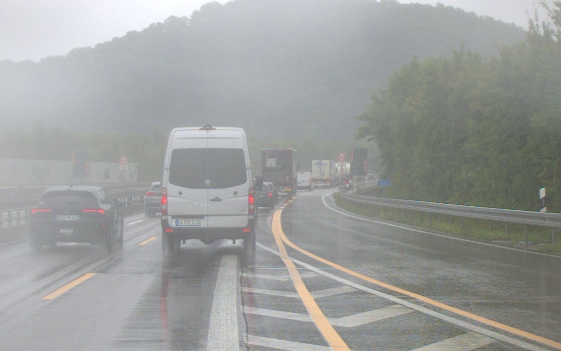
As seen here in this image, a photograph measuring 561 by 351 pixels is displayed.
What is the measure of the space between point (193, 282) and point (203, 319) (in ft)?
2.52

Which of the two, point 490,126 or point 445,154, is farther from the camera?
point 445,154

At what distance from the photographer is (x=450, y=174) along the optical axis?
2993 inches

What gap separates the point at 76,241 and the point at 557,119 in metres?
20.1

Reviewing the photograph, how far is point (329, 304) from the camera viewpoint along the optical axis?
20.5m

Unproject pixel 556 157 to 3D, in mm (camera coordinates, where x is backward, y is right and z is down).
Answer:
(-53131, 8863, -573)

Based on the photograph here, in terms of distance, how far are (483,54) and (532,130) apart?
1964cm

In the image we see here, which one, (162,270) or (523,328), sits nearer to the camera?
(523,328)

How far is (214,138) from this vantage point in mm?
33350

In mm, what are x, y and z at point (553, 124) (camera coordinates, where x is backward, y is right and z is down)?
(-49941, 8216, -1518)

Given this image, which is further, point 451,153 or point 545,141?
point 451,153

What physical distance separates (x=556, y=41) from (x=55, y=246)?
25.8m

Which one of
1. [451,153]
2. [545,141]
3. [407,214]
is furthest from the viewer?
[451,153]

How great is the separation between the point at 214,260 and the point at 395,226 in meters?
34.7

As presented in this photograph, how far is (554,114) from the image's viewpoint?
50234 millimetres

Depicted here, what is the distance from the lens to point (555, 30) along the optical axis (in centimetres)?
5572

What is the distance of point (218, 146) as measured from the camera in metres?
33.4

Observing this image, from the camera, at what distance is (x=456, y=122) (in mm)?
75025

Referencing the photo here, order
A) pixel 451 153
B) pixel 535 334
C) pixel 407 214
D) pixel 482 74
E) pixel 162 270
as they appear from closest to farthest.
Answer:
1. pixel 535 334
2. pixel 162 270
3. pixel 407 214
4. pixel 482 74
5. pixel 451 153

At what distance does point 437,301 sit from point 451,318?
2292 mm

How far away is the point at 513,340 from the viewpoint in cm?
1620

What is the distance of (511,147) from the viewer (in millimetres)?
60338

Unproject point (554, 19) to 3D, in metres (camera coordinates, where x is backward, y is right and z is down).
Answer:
(-55.54, 9.17, -5.19)
